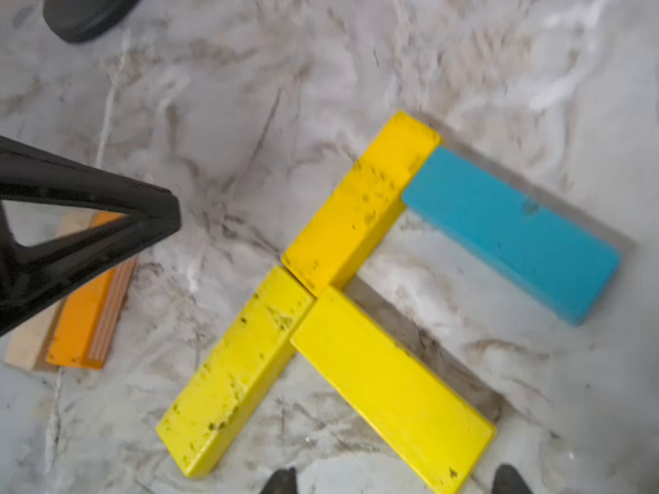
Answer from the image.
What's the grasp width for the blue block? Probably around 3.0 cm.
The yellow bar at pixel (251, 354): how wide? Best guess: 3.1 cm.
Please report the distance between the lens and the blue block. 17.4 cm, roughly.
